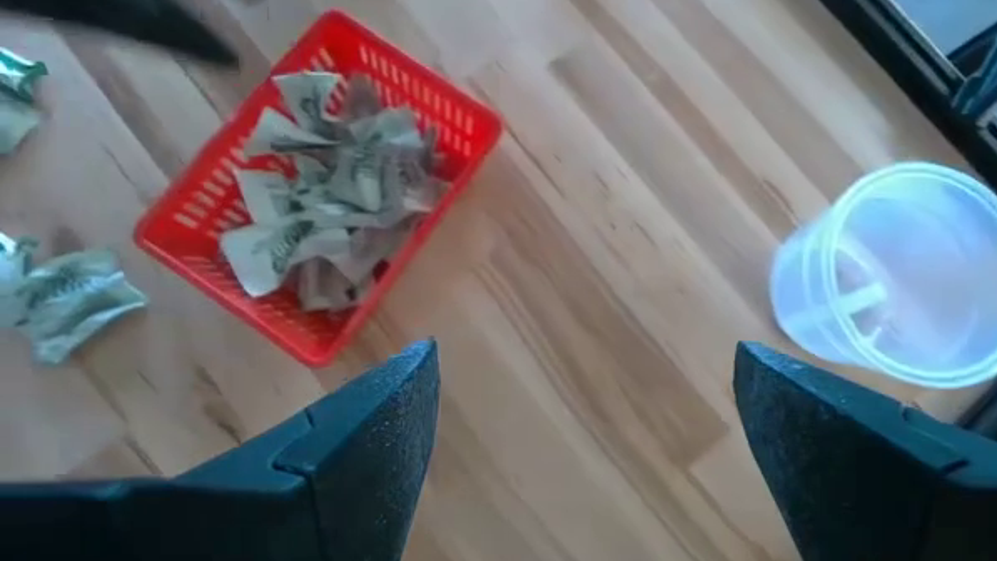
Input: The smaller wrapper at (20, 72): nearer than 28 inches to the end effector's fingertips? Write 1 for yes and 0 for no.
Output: 1
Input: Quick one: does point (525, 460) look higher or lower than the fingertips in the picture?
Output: lower
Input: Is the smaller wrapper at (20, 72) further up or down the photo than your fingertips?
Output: up
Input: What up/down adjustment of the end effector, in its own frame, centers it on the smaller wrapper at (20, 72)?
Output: up: 2.1 inches
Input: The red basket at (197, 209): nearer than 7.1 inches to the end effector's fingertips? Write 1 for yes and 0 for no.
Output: 0
